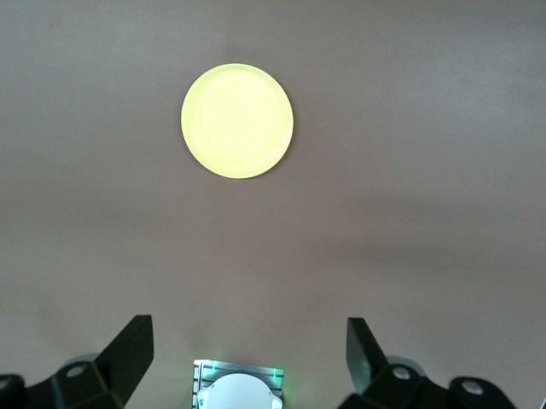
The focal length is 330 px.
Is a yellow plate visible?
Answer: yes
